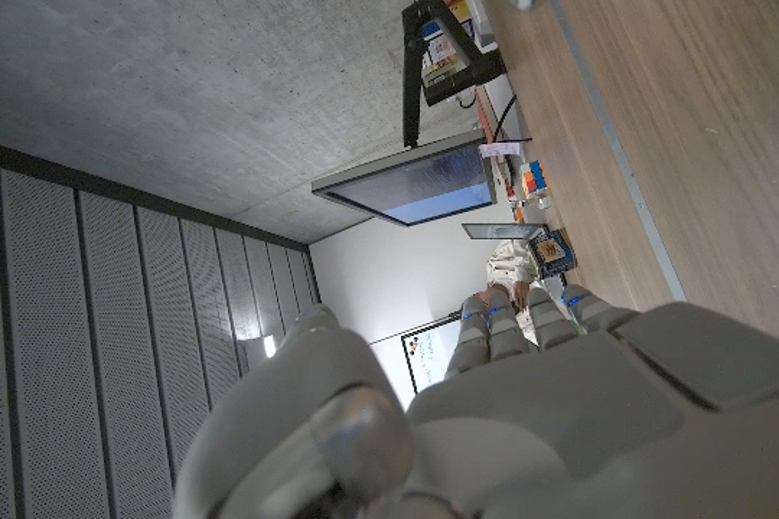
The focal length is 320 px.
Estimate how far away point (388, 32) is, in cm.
112.4
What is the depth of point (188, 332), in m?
1.468
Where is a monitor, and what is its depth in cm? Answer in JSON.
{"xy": [413, 183], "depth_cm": 73.9}
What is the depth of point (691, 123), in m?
0.189
